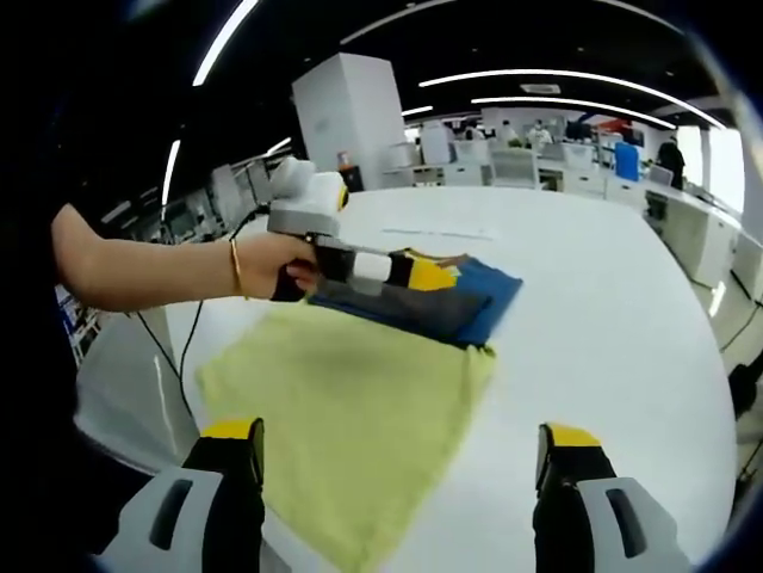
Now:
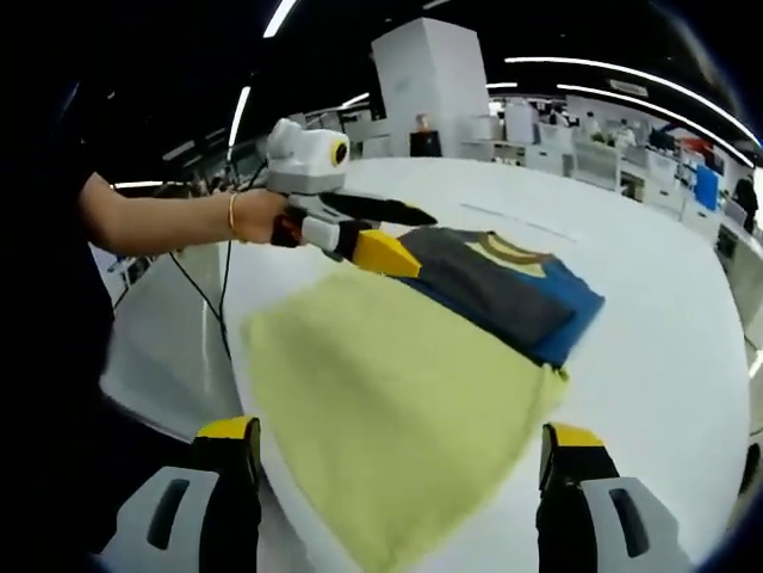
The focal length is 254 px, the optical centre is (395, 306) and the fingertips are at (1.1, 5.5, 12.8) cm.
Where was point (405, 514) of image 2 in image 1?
[366, 508]
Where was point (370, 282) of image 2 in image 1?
[300, 313]
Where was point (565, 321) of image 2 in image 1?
[483, 307]
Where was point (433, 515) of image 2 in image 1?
[393, 504]
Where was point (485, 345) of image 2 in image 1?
[411, 344]
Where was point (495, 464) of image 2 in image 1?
[439, 445]
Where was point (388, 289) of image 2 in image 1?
[316, 316]
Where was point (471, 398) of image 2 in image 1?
[403, 390]
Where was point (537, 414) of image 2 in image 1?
[469, 391]
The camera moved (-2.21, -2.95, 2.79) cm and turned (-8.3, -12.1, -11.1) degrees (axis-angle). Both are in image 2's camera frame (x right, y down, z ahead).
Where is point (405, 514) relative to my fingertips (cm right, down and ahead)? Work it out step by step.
In image 1: (366, 508)
Lens distortion: too large to triangulate
Depth by eye ≈ 13.9 cm
Right of the camera ≈ 0.7 cm
Down from the camera ≈ 15.1 cm
Offset = (right, down, depth) − fingertips = (0.7, 15.1, 13.9) − (1.1, 5.5, 12.8) = (-0.4, 9.6, 1.1) cm
Would closing now pinch that exact spot? no
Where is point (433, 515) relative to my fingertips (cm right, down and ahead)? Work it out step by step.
In image 1: (393, 504)
Lens distortion: too large to triangulate
Depth by eye ≈ 13.5 cm
Right of the camera ≈ 2.7 cm
Down from the camera ≈ 14.9 cm
Offset = (right, down, depth) − fingertips = (2.7, 14.9, 13.5) − (1.1, 5.5, 12.8) = (1.6, 9.4, 0.7) cm
Would closing now pinch that exact spot? no
